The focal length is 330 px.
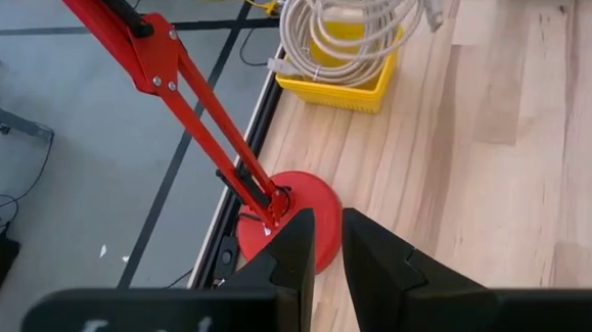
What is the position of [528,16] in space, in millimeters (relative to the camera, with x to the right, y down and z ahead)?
(317, -204, 445)

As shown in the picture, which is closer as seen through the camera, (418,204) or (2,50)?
(418,204)

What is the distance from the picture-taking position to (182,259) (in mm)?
1514

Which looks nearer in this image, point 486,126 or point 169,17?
point 486,126

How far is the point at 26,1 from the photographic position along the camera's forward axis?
3340 mm

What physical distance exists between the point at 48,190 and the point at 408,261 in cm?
256.7

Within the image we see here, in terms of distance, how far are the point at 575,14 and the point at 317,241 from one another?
0.44 metres

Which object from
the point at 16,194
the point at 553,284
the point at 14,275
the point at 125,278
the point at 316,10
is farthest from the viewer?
the point at 16,194

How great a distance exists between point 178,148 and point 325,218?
1552 mm

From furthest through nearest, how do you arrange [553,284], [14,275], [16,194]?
[16,194]
[14,275]
[553,284]

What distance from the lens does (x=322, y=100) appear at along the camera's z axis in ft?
1.61

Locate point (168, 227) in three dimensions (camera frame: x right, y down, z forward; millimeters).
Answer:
(-625, 300, 1619)

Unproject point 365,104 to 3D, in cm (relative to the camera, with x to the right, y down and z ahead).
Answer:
(9.5, -8.3, 45.0)

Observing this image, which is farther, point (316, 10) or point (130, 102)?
point (130, 102)

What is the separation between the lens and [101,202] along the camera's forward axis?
1865mm

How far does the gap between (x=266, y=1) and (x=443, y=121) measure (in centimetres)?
186.8

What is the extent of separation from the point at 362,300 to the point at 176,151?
72.56 inches

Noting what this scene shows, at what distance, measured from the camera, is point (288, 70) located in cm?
46.6

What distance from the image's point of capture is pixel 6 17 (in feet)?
10.98

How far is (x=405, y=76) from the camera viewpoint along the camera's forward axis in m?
0.48

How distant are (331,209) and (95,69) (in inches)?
103.40

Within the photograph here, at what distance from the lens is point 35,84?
2.66 metres

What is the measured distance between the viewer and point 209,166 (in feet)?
5.49
